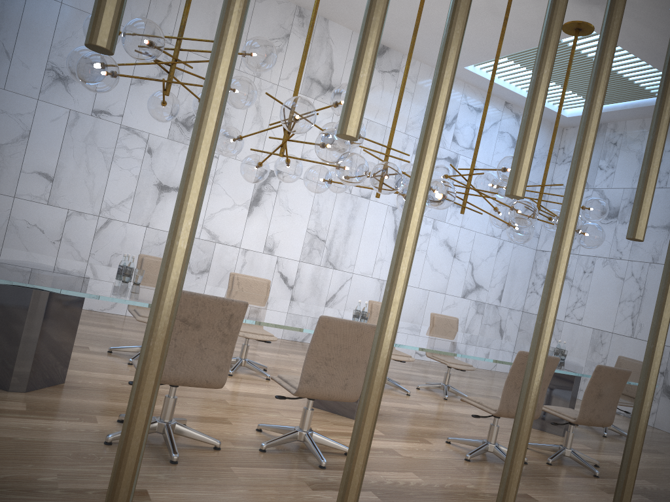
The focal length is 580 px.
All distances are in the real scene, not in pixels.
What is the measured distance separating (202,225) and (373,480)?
533 centimetres

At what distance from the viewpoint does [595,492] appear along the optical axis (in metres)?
4.72

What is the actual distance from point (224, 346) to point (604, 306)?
27.3ft

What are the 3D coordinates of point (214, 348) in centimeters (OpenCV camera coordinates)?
(-73, 59, 352)

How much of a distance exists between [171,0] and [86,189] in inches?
111

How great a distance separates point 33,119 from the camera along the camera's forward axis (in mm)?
7229

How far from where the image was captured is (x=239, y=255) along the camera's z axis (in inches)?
340

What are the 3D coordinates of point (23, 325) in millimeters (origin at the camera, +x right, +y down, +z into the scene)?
(-2113, 508, 3932)

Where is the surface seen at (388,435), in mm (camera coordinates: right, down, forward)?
(460, 1590, 5010)

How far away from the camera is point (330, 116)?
913 cm

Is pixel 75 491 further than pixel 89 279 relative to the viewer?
No

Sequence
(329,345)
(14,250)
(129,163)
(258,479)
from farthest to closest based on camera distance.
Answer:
1. (129,163)
2. (14,250)
3. (329,345)
4. (258,479)

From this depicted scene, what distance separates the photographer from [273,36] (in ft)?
28.1

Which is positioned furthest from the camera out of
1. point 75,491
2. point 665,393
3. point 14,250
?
point 665,393

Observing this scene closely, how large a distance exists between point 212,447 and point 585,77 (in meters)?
8.25

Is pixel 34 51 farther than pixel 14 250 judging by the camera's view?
Yes

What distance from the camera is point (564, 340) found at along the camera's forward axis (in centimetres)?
1051

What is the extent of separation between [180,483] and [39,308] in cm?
169

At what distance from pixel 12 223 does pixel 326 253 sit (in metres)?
4.43

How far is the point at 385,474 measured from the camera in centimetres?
400

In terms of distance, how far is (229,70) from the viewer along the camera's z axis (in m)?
0.52

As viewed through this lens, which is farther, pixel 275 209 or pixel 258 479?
pixel 275 209

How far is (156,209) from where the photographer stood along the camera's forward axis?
8.01 metres
